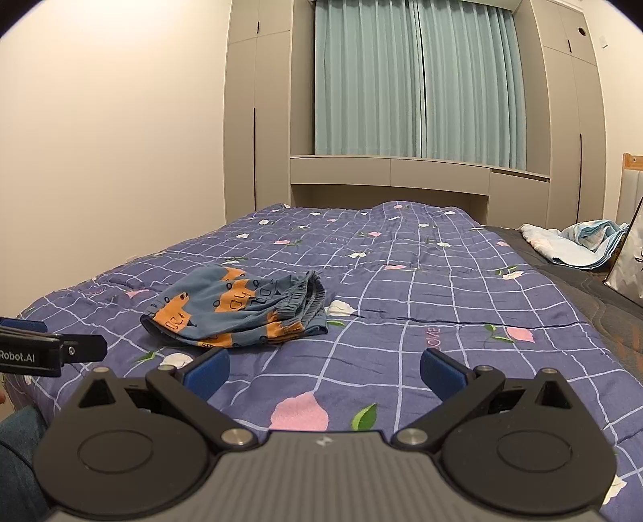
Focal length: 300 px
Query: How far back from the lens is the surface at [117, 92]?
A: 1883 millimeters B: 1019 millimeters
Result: B
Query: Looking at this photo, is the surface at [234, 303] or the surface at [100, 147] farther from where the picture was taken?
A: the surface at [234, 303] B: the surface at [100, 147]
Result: B
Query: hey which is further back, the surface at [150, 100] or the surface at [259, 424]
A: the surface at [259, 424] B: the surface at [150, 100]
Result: B
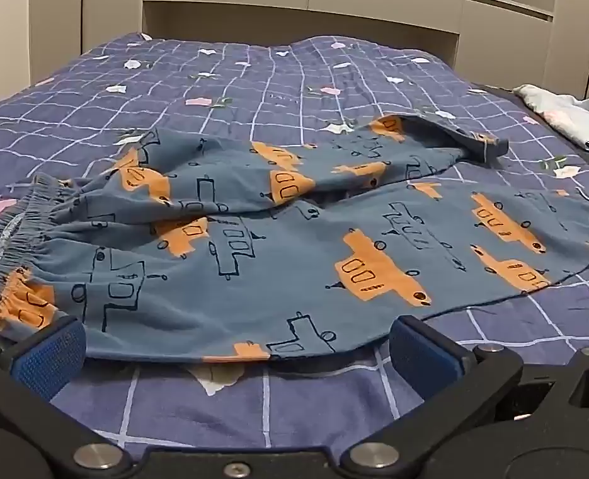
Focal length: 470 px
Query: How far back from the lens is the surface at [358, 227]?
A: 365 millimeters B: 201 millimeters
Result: A
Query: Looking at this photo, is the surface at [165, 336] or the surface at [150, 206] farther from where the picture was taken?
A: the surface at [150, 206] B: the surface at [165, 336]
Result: A
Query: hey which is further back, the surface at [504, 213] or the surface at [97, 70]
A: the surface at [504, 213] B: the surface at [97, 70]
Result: B
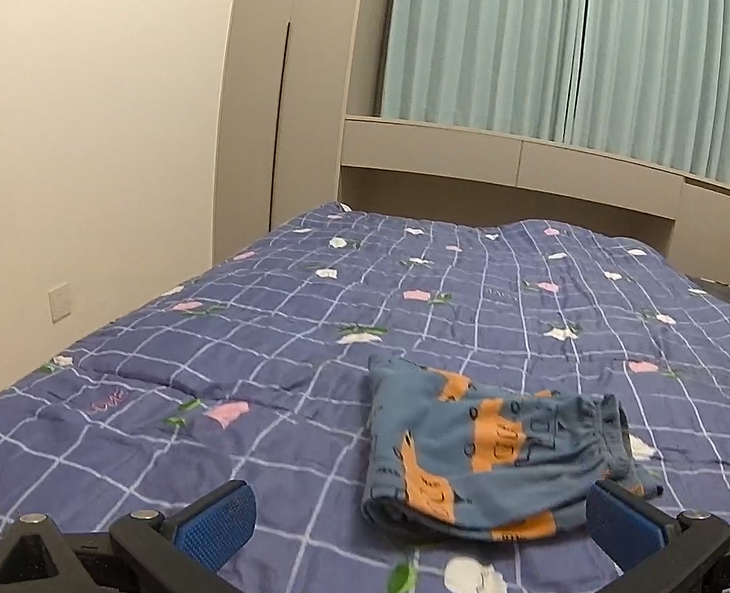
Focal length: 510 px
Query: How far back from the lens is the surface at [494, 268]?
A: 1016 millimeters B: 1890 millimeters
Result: A
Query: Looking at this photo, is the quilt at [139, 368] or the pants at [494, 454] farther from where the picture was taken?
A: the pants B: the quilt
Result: B
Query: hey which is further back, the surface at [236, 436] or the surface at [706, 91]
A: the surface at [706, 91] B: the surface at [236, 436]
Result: A
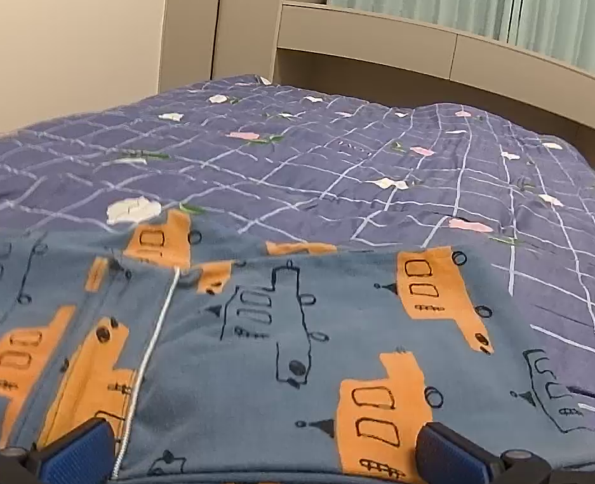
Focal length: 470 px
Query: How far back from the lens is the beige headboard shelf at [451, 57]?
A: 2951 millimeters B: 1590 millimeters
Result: B
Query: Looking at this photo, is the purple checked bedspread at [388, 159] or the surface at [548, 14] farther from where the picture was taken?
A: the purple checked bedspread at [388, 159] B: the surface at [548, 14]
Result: B
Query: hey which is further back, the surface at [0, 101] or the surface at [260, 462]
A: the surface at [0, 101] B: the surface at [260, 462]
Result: A
